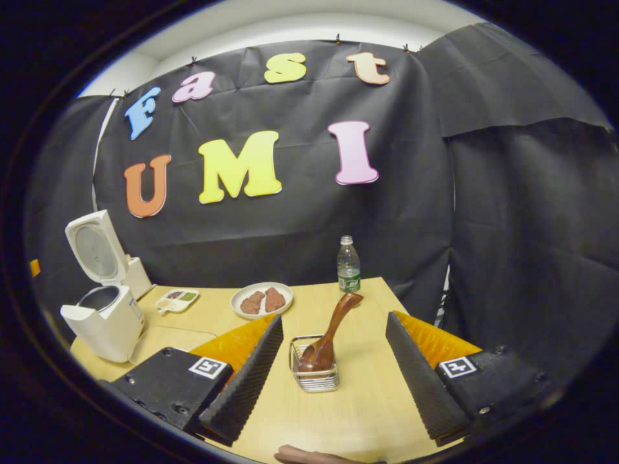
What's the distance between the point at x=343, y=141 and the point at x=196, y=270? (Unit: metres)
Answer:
about 0.858 m
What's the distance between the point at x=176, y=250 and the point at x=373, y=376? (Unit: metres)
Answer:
about 0.890 m
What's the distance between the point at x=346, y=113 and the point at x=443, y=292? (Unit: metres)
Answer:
about 1.062 m
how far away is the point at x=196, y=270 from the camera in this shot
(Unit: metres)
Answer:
about 0.800 m
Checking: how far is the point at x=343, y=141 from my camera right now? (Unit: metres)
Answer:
about 0.713 m
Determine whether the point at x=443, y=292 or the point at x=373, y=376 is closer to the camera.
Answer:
the point at x=373, y=376
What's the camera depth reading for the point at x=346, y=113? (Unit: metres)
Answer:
about 0.703 m
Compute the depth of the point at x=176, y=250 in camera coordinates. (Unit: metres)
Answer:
about 0.779 m
